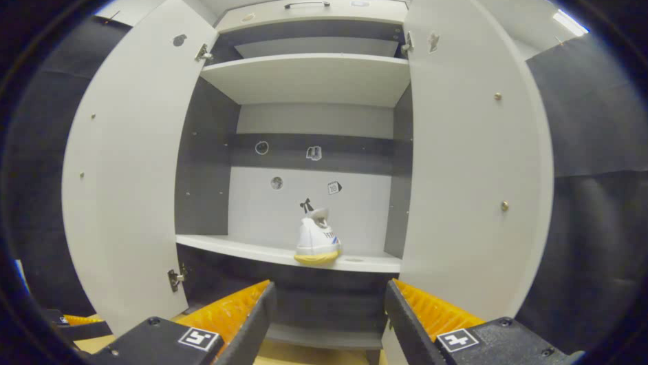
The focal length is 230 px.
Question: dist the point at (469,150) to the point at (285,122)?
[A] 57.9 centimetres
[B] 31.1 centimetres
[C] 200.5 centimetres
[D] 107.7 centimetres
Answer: A

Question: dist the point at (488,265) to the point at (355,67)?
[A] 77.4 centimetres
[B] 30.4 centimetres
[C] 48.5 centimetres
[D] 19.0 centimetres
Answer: C

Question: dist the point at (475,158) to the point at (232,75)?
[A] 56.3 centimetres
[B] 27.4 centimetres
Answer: A

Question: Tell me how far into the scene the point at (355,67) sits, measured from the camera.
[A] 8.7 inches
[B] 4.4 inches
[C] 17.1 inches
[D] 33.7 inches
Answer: C

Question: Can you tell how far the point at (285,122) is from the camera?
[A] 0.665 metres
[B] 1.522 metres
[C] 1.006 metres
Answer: A

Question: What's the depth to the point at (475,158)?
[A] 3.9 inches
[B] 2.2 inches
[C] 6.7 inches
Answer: C

